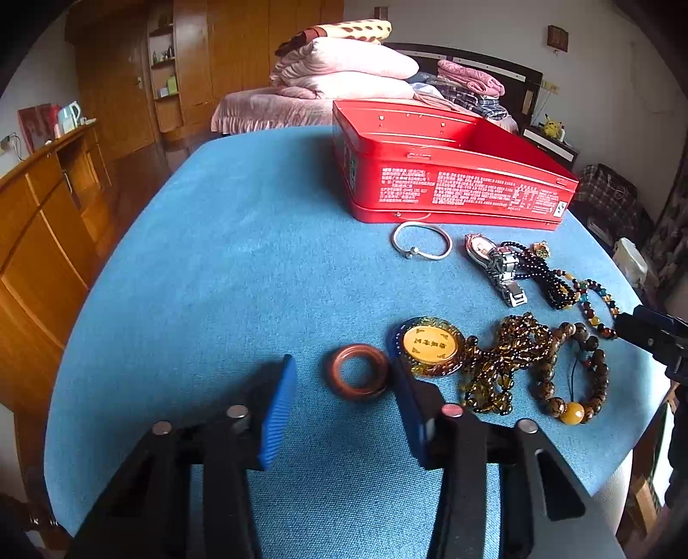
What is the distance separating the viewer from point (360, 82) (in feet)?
3.015

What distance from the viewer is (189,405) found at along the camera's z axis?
0.106 metres

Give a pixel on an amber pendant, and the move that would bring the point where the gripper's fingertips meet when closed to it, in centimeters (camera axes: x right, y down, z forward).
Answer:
(430, 344), offset (4.4, -0.9, -0.3)

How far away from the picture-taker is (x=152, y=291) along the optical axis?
0.152 metres

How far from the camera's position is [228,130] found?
155.4 centimetres

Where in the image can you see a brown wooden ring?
(339, 379)

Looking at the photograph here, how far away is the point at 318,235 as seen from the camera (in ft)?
0.633

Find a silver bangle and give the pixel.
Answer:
[438,256]

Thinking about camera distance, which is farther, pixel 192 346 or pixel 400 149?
pixel 400 149

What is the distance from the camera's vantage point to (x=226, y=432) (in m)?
0.062

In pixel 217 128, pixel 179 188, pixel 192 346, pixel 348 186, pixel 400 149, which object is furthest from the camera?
pixel 217 128

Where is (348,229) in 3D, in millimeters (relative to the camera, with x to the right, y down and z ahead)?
(3, -49, 198)

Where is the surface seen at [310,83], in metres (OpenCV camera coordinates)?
(-0.149, -0.925, 0.890)

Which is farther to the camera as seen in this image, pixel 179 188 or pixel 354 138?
pixel 179 188

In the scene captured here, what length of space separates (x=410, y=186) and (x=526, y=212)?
13.2cm

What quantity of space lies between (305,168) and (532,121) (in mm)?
2504

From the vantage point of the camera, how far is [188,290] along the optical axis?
15.4 cm

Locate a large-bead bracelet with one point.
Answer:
(572, 413)

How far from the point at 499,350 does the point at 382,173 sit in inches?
5.39

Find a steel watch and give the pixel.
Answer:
(499, 262)

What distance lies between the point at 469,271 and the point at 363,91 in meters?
1.211

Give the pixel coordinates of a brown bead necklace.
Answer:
(516, 357)

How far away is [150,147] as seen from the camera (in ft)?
7.650
